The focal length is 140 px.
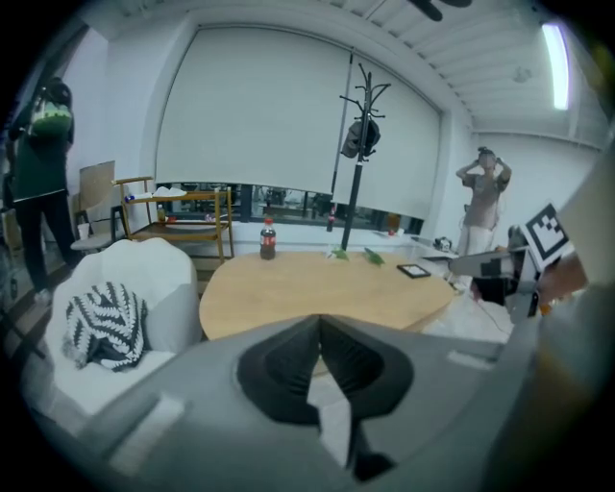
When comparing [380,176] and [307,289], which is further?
[380,176]

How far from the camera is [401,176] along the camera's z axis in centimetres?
164.2

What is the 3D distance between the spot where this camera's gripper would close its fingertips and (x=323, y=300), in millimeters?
292

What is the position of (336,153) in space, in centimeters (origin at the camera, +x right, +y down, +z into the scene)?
(20.4, -85.0, 131.9)

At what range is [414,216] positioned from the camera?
1953 millimetres

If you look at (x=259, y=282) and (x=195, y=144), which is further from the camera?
(x=195, y=144)

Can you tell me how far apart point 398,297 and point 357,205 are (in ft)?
4.334

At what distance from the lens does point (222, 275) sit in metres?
0.406

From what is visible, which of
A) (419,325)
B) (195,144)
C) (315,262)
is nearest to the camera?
(419,325)

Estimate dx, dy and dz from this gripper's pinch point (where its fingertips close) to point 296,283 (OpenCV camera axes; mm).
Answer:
(-69, 88, 326)

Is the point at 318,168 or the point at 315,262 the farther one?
the point at 318,168

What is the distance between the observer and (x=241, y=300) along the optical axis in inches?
12.82

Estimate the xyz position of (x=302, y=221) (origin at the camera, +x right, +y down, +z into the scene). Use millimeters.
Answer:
(-153, -187, 1574)

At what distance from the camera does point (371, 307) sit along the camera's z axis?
36.5cm

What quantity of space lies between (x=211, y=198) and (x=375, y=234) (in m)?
1.670

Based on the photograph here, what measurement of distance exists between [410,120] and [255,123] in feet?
6.304

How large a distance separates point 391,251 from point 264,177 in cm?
163.7

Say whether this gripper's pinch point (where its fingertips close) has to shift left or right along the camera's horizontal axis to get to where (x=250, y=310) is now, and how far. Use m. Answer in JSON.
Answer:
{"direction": "left", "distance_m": 0.161}

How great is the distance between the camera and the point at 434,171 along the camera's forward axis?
181.4 centimetres

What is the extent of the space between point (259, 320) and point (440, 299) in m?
0.591

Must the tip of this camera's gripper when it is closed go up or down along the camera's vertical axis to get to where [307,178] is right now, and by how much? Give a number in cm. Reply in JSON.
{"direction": "up", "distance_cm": 63.0}

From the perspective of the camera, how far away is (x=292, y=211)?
5.327 ft

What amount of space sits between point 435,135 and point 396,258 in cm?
238.3

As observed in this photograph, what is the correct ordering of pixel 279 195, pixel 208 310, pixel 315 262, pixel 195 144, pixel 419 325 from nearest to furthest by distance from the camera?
pixel 208 310 < pixel 419 325 < pixel 315 262 < pixel 195 144 < pixel 279 195

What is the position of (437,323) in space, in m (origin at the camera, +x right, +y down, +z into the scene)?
(0.937, 0.657, 0.829)

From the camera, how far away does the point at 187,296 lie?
1.394 feet

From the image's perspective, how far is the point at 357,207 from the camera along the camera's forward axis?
5.455ft
